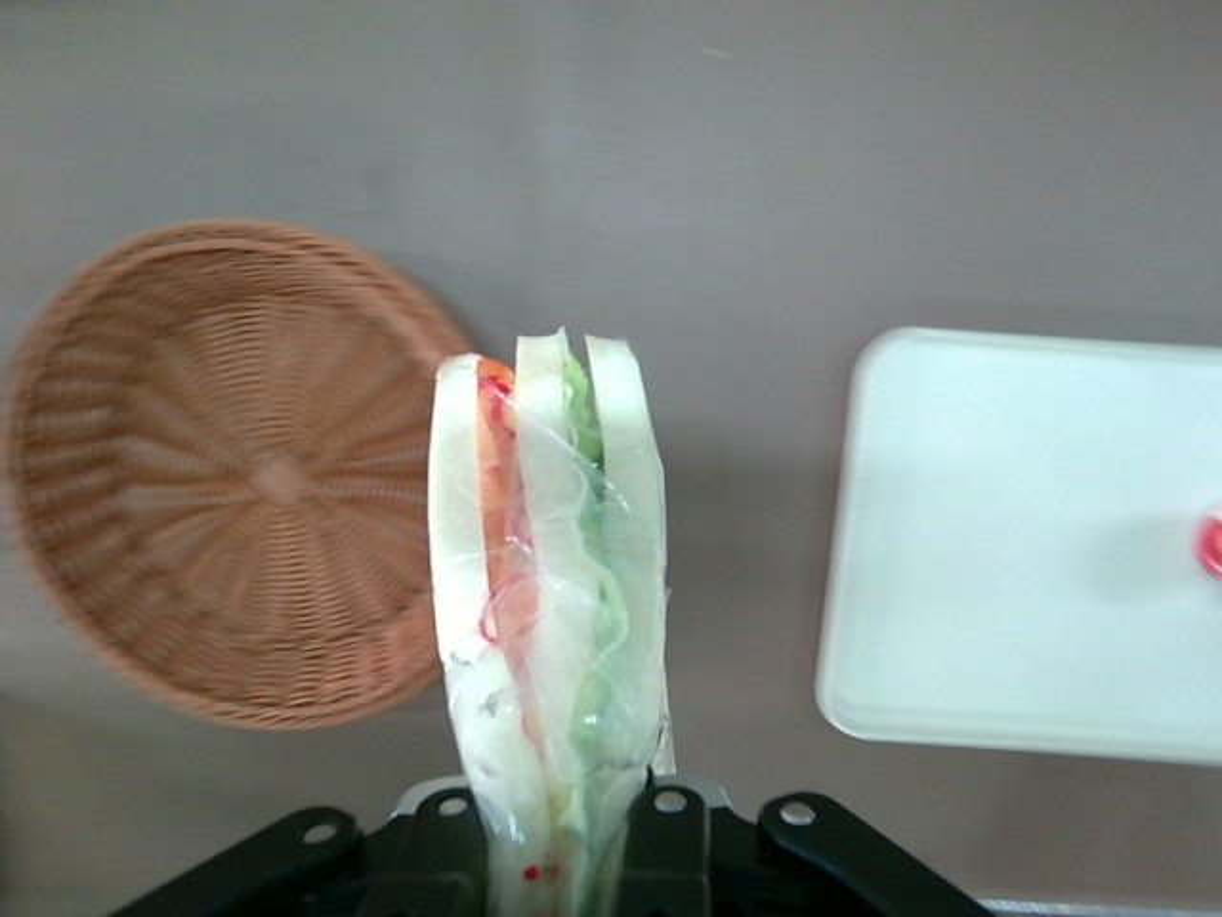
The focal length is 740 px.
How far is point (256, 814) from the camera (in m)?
0.516
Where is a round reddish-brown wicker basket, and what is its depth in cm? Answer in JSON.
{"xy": [222, 402], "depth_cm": 44.8}
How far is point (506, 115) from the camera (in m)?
0.427
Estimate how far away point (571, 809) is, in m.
0.108
